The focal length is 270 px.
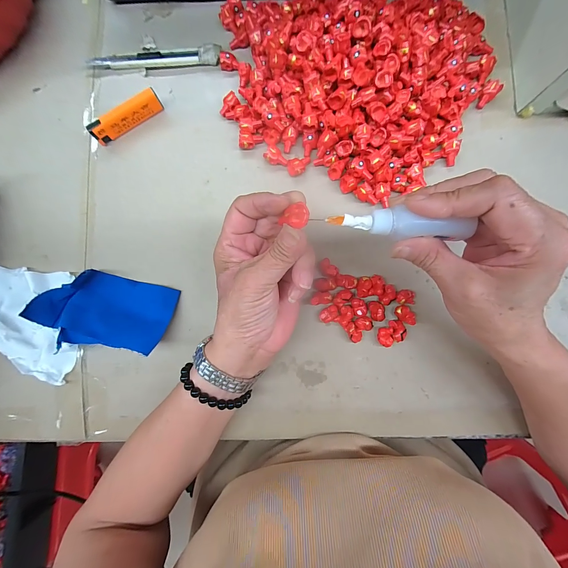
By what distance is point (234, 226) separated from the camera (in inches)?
8.04

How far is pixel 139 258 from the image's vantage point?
0.29m

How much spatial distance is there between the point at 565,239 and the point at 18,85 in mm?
542

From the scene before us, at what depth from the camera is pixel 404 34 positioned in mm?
269

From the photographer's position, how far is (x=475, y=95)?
0.936 ft

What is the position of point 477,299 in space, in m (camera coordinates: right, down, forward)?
(0.117, 0.009, 0.164)

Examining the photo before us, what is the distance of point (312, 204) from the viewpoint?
0.959ft

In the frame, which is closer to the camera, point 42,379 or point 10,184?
point 42,379

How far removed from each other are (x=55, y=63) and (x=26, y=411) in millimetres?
403

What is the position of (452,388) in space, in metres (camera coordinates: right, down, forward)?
(0.161, 0.100, 0.260)

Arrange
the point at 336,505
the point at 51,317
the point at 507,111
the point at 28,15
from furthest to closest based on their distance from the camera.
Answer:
1. the point at 28,15
2. the point at 507,111
3. the point at 51,317
4. the point at 336,505

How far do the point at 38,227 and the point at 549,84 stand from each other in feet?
1.77

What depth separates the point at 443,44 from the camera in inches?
10.65

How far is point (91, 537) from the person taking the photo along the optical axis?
0.720ft

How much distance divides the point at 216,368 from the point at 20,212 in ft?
1.00

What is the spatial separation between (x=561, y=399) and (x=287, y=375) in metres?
0.21

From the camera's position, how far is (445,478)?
0.22m

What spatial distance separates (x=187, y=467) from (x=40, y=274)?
9.82 inches

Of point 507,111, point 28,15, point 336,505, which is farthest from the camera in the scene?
point 28,15

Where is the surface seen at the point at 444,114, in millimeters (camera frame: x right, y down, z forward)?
(163, -171, 275)

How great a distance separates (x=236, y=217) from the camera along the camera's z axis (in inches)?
7.97

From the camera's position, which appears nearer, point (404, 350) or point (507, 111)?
point (404, 350)

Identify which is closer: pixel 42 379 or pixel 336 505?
pixel 336 505
